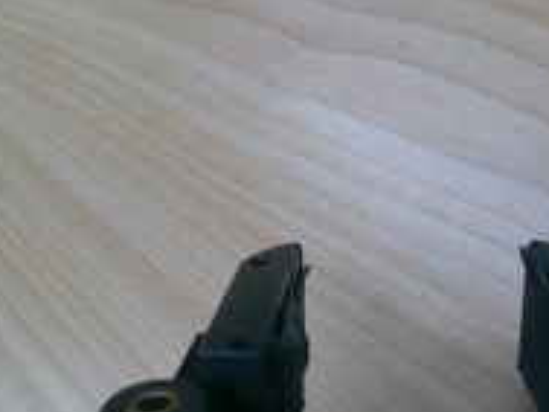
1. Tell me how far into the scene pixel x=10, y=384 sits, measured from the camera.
5.8 inches
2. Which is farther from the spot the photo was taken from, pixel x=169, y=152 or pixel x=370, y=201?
Pixel x=169, y=152
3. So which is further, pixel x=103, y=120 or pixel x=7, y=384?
Pixel x=103, y=120
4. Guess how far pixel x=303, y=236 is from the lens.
5.6 inches
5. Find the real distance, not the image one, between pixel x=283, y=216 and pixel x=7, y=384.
2.9 inches
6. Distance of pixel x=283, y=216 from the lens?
5.8 inches
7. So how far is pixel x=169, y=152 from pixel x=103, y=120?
1.1 inches
